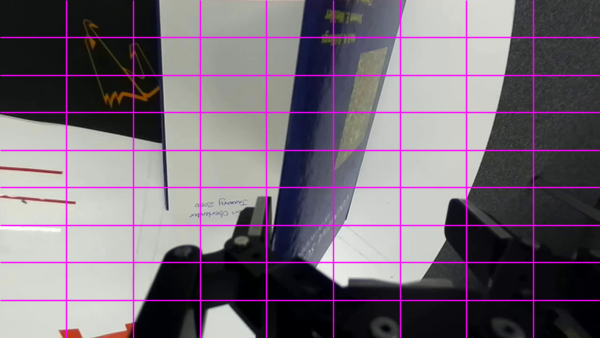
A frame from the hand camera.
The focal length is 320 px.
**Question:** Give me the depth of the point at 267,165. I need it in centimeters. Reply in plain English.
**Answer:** That's 28.5 cm.

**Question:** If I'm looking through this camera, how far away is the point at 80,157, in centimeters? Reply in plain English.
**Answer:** Around 27.2 cm.

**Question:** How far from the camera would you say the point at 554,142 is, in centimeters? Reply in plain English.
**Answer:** The depth is 157.7 cm.

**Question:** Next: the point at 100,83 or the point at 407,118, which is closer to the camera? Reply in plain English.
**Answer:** The closer one is the point at 100,83.

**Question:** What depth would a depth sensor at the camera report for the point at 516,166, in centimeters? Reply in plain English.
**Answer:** Its depth is about 159.1 cm.

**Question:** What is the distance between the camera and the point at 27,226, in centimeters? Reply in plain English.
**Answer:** I'd estimate 29.0 cm.

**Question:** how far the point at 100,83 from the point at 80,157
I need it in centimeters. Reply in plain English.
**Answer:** About 6.9 cm apart.

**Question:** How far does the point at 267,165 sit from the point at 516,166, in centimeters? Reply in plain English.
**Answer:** Looks like 172.1 cm.

